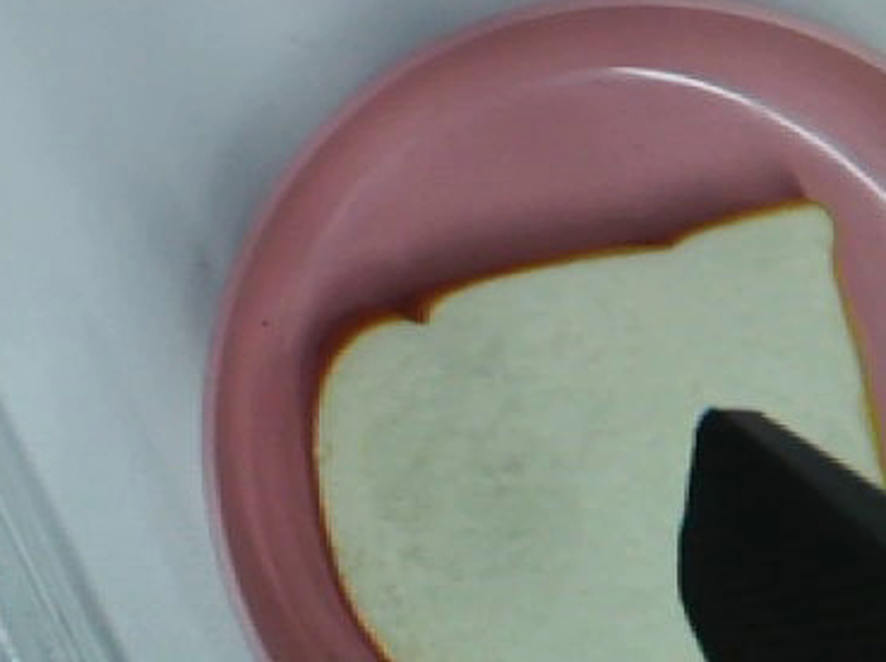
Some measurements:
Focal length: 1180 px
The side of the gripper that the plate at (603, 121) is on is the right.
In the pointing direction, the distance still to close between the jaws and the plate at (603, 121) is eighteen centimetres.
